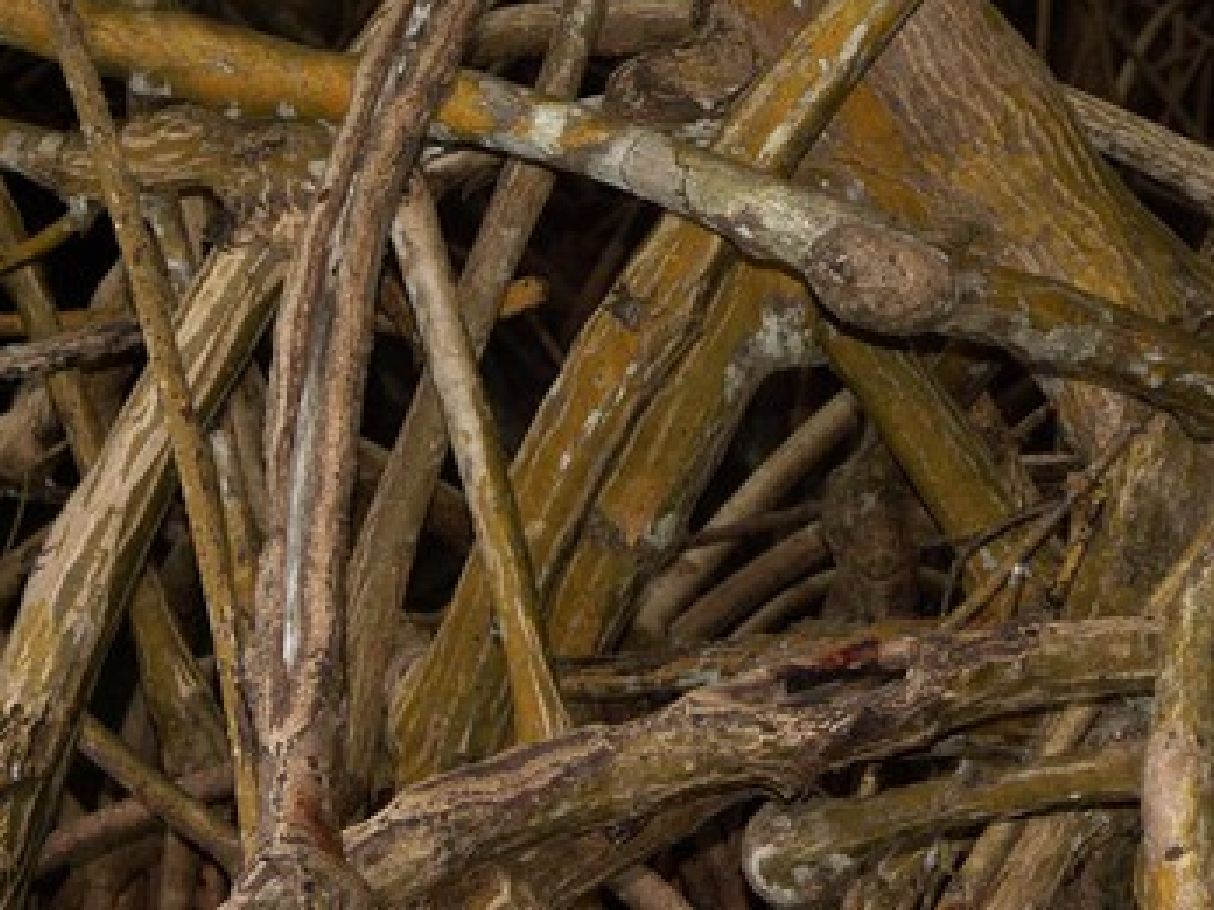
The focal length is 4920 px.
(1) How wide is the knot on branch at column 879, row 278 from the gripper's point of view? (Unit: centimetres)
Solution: roughly 5.1 cm
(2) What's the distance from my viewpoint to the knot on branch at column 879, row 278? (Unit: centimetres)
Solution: It's roughly 234.7 cm from the lens.
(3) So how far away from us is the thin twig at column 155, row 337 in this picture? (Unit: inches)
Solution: I'd say 95.0 in.
